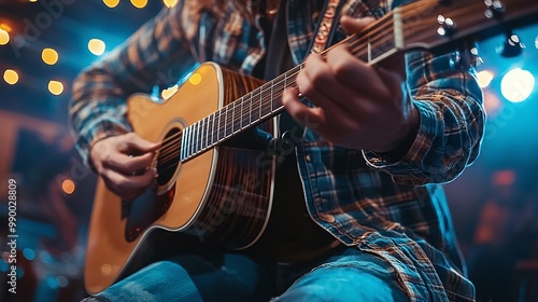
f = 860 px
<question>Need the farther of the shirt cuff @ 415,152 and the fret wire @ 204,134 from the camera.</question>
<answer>the fret wire</answer>
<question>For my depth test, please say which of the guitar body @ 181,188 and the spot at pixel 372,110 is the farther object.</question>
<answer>the guitar body @ 181,188</answer>
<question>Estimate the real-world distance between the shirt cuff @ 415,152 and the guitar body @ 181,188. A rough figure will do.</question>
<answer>around 0.5 m</answer>
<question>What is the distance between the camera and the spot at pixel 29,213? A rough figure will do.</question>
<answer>around 1.8 m</answer>
